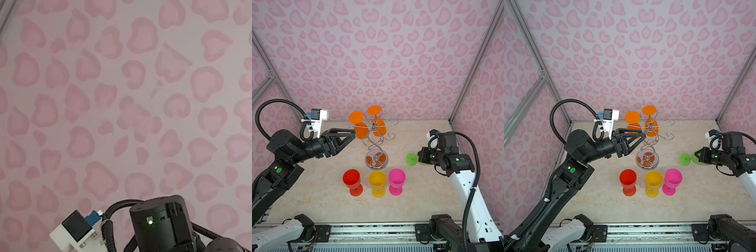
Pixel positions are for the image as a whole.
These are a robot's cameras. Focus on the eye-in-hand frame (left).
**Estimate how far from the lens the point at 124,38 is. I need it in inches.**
30.9

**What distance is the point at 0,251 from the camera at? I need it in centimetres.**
85.4

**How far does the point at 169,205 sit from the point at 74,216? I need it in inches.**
4.6

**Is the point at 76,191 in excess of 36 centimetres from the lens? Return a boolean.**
true

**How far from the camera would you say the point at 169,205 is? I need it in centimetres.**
39.5

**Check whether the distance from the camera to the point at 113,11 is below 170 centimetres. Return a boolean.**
true

